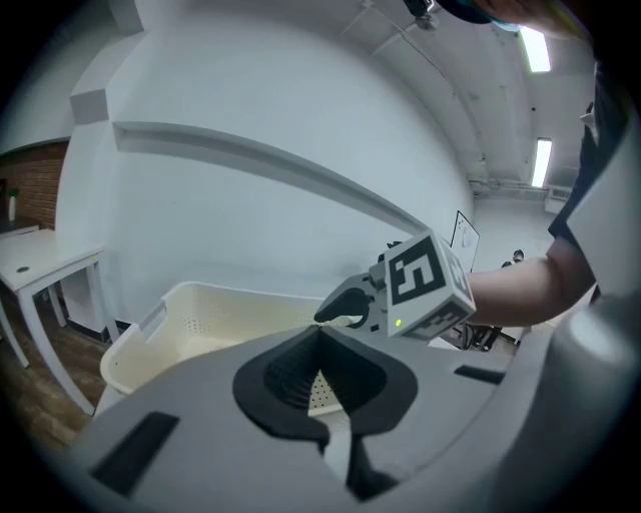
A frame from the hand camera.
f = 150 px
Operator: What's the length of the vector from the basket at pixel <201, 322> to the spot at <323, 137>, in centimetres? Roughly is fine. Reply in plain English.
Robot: Close to 116 centimeters.
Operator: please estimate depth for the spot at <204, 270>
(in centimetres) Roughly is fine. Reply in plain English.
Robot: The depth is 85 centimeters.
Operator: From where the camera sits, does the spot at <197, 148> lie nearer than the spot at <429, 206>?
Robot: yes
